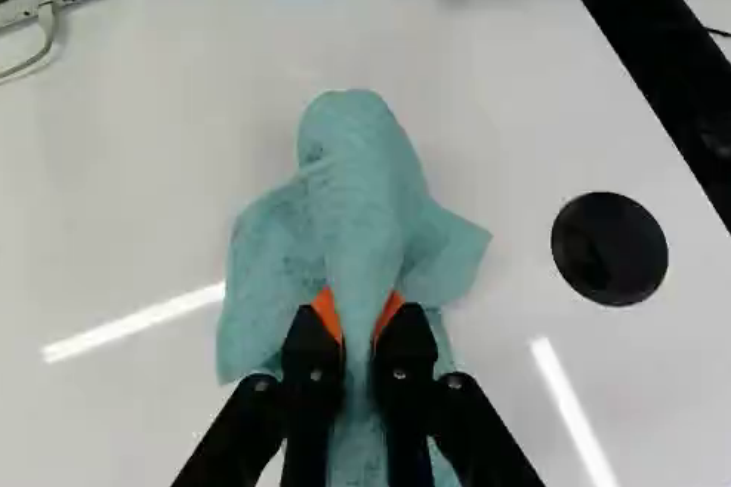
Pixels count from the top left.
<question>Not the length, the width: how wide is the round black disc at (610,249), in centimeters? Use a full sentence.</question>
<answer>The true width of the round black disc at (610,249) is 9.0cm.</answer>
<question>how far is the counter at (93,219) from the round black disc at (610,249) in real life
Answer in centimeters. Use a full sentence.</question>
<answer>Taking depth into account, the round black disc at (610,249) and the counter at (93,219) are 40.0cm apart.</answer>
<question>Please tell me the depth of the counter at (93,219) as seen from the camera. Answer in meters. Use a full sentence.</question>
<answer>From the lens, the counter at (93,219) is about 0.276m away.</answer>
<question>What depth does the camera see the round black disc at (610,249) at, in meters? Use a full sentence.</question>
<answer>The depth of the round black disc at (610,249) is 0.268m.</answer>
